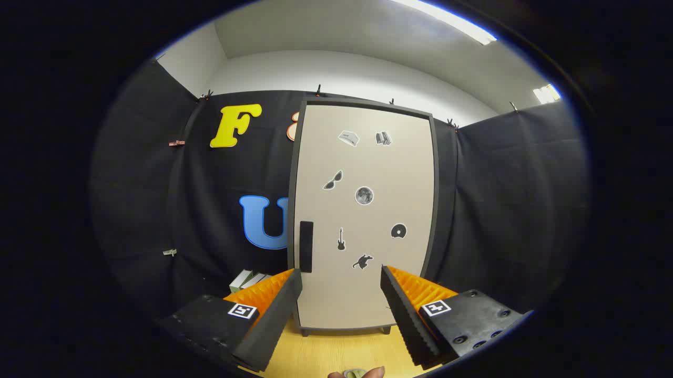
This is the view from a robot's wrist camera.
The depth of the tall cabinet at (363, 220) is 37.4 centimetres.
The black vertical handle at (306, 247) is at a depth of 35.7 centimetres.
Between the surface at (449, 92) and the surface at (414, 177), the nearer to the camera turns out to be the surface at (414, 177).
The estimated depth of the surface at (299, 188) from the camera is 36.8 centimetres.
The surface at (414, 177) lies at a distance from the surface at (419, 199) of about 6.1 centimetres.
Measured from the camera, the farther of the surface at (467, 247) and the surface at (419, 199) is the surface at (467, 247).
